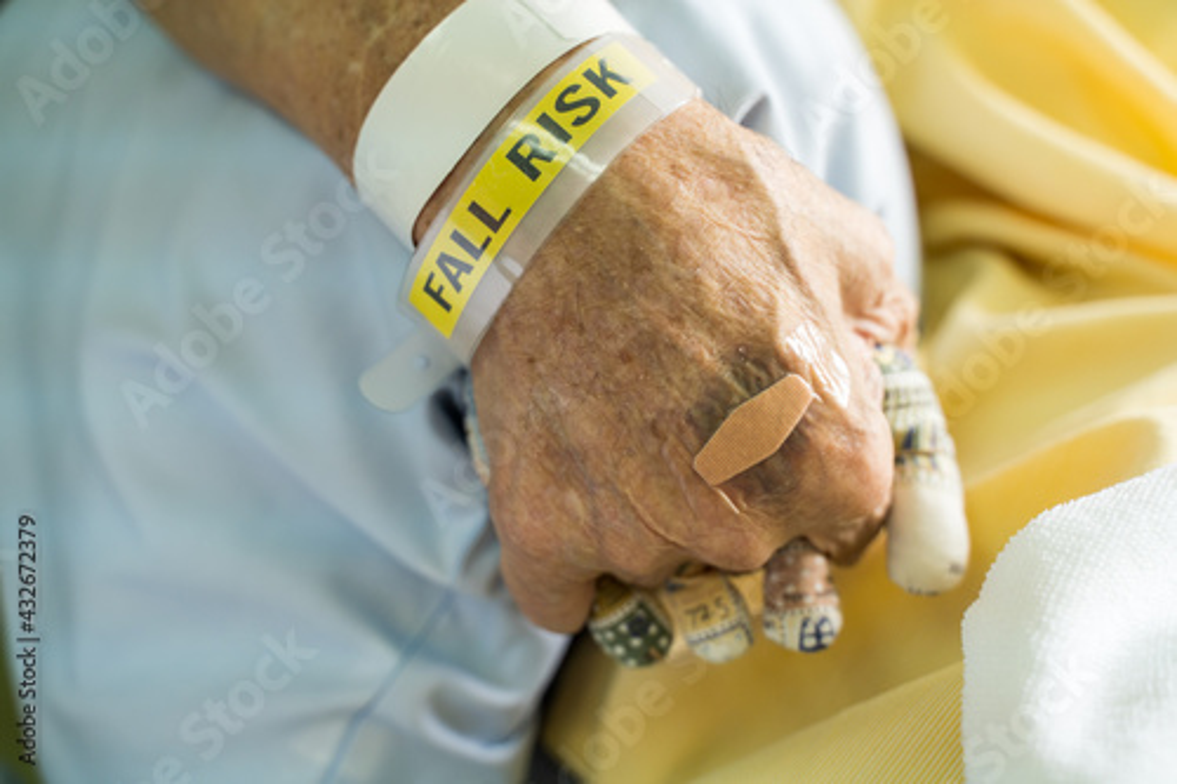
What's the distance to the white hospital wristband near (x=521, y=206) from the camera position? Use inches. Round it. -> Approx. 9 inches.
